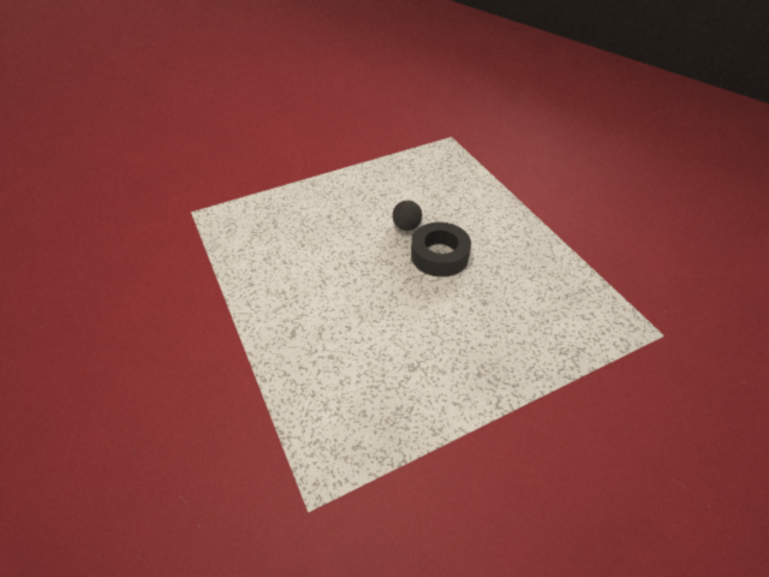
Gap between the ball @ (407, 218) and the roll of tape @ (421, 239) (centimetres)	0.9 centimetres
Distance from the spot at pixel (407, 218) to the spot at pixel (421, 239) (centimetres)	2.9 centimetres
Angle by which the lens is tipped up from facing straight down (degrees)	42 degrees
